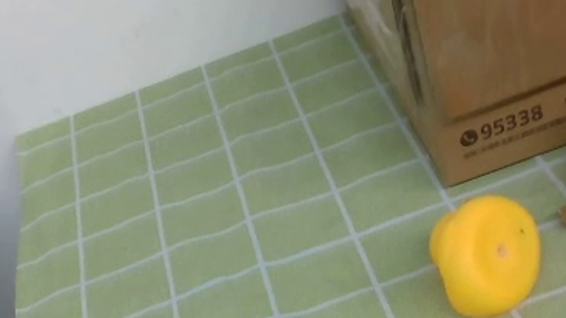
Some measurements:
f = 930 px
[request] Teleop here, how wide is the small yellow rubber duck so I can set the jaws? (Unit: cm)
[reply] I'd say 4.3 centimeters.
